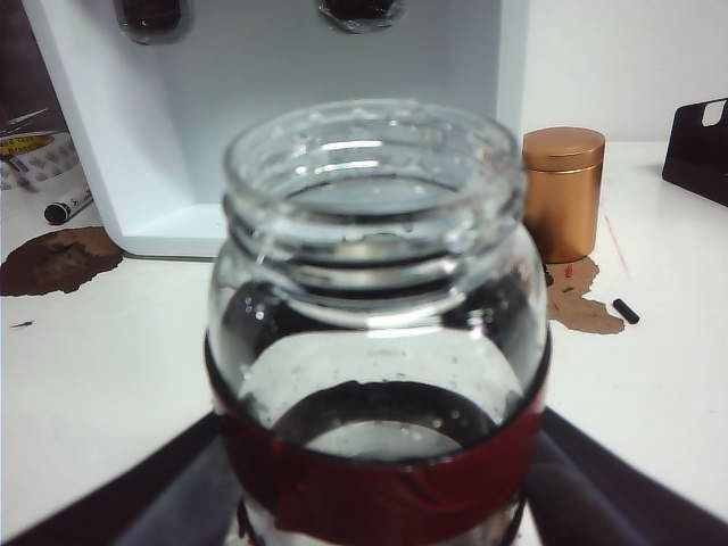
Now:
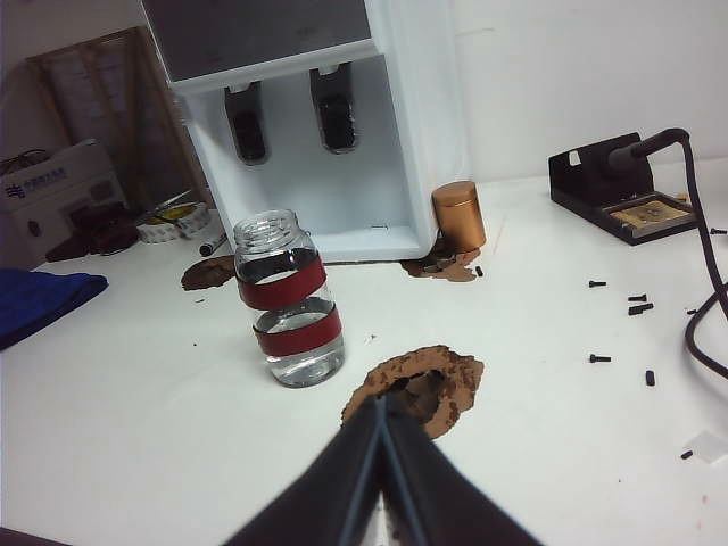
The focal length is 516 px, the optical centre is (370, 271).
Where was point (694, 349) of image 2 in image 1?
out of view
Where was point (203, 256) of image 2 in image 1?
[50, 224]
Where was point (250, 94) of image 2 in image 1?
out of view
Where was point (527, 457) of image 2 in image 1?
out of view
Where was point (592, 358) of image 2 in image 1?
out of view
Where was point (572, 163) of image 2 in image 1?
[706, 121]
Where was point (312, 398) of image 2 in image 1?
out of view
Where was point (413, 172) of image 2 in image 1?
[509, 93]
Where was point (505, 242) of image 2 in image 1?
[632, 249]
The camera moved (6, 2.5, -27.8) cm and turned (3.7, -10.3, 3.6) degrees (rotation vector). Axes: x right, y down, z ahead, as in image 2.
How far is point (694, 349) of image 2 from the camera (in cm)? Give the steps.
In image 1: out of view, so can't triangulate
Depth ≈ 33.0 cm
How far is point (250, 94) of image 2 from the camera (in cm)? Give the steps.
In image 1: out of view, so can't triangulate
Depth ≈ 53.3 cm
